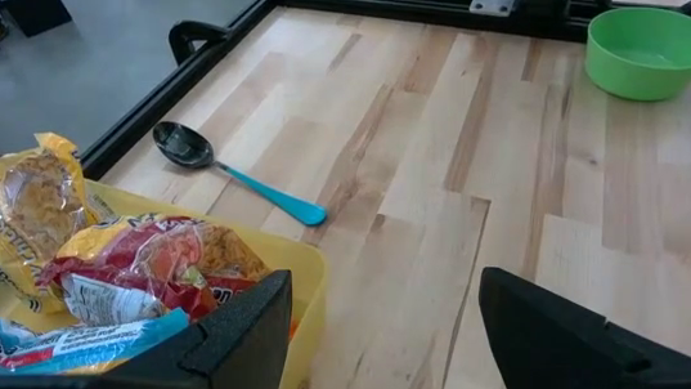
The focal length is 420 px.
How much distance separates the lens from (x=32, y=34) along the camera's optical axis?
267.1 cm

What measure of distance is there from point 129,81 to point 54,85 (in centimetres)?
42.6

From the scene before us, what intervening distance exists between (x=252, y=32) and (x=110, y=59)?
2255 mm

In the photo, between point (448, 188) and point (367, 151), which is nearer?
point (448, 188)

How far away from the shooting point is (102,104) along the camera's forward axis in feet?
6.955

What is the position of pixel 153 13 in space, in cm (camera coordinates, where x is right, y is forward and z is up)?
(-124.7, 275.2, 117.3)

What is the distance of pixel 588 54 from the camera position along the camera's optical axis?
447mm

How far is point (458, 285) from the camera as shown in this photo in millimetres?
306

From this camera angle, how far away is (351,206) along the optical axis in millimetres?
364

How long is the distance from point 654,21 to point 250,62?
1.514ft

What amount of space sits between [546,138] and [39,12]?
3.250m

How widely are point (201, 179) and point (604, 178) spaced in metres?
0.367

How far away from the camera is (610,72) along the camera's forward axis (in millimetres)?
421

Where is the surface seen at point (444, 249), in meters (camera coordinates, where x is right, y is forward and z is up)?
(0.078, 0.328, -0.043)

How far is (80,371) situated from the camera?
0.172m

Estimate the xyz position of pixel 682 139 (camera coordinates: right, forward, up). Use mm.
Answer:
(315, 386, 51)

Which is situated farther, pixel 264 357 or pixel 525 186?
pixel 525 186

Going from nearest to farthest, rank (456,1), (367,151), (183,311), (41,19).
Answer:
(183,311) < (367,151) < (456,1) < (41,19)

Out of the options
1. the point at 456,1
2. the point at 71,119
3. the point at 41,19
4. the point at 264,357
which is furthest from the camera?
the point at 41,19

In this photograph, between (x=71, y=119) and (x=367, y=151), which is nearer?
(x=367, y=151)

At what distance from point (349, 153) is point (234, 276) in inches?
7.70

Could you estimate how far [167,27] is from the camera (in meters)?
2.599

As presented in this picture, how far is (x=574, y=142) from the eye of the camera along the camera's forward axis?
0.395 m
